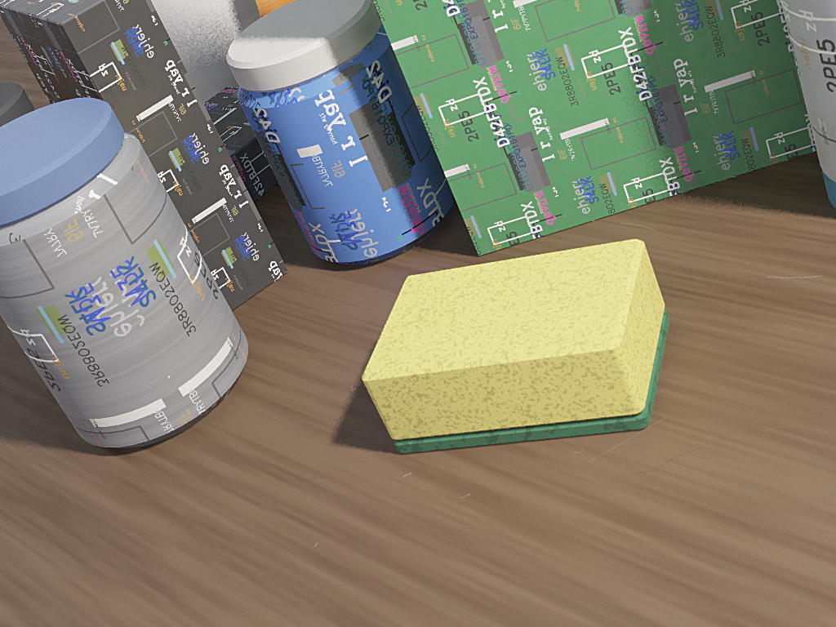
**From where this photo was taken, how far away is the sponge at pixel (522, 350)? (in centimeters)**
45.8cm.

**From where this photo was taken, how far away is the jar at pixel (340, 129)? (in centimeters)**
58.3cm.

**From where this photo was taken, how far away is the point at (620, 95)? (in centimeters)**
55.1cm.

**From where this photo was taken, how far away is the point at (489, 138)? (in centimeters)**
56.3cm.

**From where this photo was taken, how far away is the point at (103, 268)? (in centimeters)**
52.2cm.

